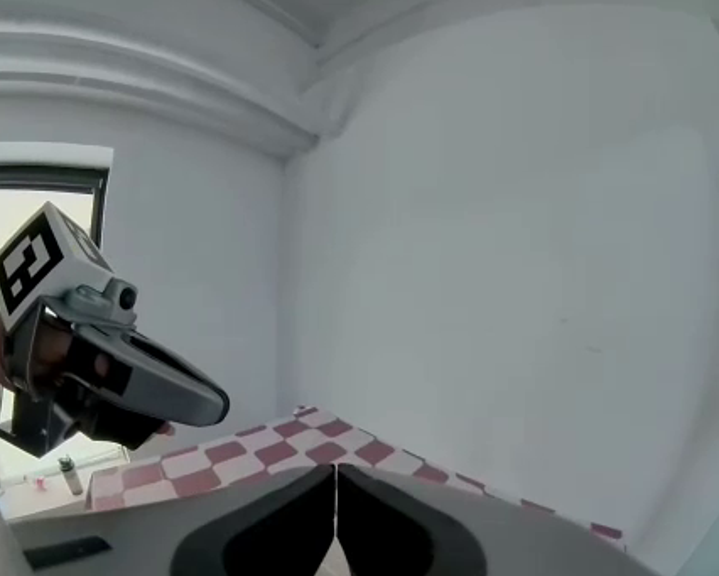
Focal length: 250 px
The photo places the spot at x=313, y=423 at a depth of 0.6 m.
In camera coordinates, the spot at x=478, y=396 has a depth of 0.9 m.
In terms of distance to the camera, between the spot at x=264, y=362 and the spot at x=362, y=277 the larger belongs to the spot at x=264, y=362.
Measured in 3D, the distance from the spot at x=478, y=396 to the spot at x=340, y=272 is 0.9 m.
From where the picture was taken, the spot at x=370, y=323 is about 1.2 m away.
